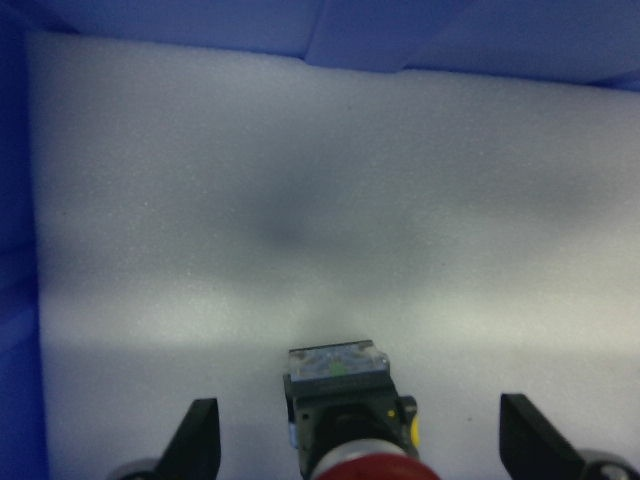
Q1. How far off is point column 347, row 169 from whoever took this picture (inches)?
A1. 7.0

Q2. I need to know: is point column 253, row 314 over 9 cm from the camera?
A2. yes

